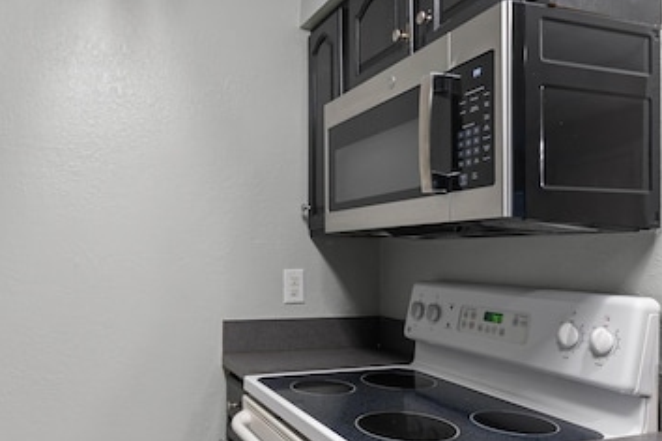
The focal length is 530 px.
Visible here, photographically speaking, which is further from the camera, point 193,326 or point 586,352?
point 193,326

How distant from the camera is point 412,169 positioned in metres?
1.32

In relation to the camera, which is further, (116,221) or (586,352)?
(116,221)

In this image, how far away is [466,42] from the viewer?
3.74 feet

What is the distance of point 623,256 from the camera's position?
1236mm

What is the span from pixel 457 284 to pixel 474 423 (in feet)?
1.70

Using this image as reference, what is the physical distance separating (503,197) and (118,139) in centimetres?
124

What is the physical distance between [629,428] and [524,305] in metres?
0.33

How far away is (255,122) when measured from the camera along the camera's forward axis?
1934 millimetres

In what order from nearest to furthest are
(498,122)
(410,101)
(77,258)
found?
1. (498,122)
2. (410,101)
3. (77,258)

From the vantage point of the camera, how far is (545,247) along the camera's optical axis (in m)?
1.43

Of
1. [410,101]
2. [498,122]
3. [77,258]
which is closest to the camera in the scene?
[498,122]

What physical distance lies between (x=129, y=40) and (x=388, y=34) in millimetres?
856

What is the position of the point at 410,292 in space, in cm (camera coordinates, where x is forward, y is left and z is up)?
(194, -27, -26)

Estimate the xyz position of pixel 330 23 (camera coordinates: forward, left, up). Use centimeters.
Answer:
(187, 2, 67)

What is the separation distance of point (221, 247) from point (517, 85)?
1132 millimetres

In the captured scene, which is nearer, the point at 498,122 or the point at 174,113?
the point at 498,122

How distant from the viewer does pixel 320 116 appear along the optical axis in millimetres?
1901

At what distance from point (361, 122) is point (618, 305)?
761 millimetres

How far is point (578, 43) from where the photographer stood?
1108 millimetres

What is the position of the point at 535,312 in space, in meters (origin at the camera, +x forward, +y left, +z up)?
(1.33, -0.47, -0.22)

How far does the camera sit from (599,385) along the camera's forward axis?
1154 millimetres

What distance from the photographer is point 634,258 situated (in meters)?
1.21
